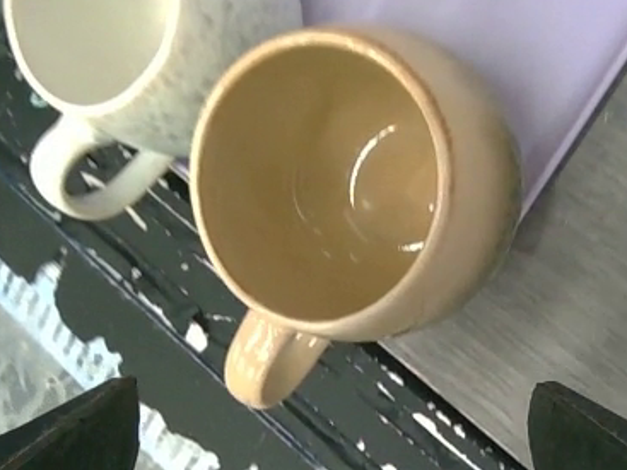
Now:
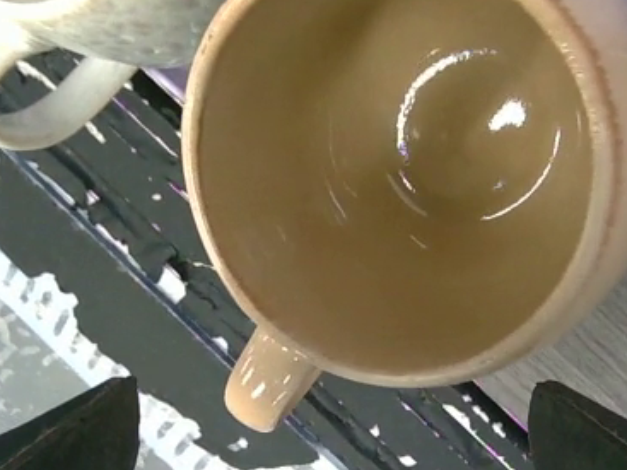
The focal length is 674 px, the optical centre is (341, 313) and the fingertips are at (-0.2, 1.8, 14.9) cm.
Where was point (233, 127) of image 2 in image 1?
[225, 173]
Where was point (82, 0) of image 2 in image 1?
[129, 99]
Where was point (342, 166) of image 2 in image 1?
[310, 215]
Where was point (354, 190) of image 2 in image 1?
[319, 230]
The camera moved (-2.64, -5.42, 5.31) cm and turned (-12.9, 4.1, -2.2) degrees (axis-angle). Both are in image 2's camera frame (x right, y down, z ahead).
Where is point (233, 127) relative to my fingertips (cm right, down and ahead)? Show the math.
Match in image 1: (225, 173)
Lens distortion: small
With the camera's turn undone = (225, 173) rotated by (12.9, -4.1, 2.2) degrees = (172, -6)
Shift in y = -6 - 127 = -133 px
Pixels from centre = -6 - 313 = -319 px
Depth = (focal length * move down - pixels from centre * move ahead) / shift = (674 * (-5.42) - (-319) * 5.31) / (-133) = (-3653.08 - (-1693.89)) / (-133) = -1959.19 / (-133) = 14.7 cm
Right of the camera = (x - centre x) * depth / focal length = (233 - 341) * 14.7 / 674 = -2.4 cm
Down from the camera = (y - centre y) * depth / focal length = (127 - 313) * 14.7 / 674 = -4.1 cm
From the fingertips = (right, down, depth) - fingertips = (-2.4, -4.1, 14.7) - (-0.2, 1.8, 14.9) = (-2.2, -5.9, -0.2) cm
Between the fingers? no
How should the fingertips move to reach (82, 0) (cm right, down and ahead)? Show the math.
Match in image 1: (129, 99)
Lens distortion: small
With the camera's turn undone = (129, 99) rotated by (12.9, -4.1, 2.2) degrees = (61, -104)
Shift in y = -104 - 0 = -104 px
Pixels from centre = -104 - 313 = -417 px
Depth = (focal length * move down - pixels from centre * move ahead) / shift = (674 * (-5.42) - (-417) * 5.31) / (-104) = (-3653.08 - (-2214.27)) / (-104) = -1438.81 / (-104) = 13.8 cm
Right of the camera = (x - centre x) * depth / focal length = (82 - 341) * 13.8 / 674 = -5.3 cm
Down from the camera = (y - centre y) * depth / focal length = (0 - 313) * 13.8 / 674 = -6.4 cm
From the fingertips = (right, down, depth) - fingertips = (-5.3, -6.4, 13.8) - (-0.2, 1.8, 14.9) = (-5.1, -8.2, -1.1) cm
Between the fingers? no
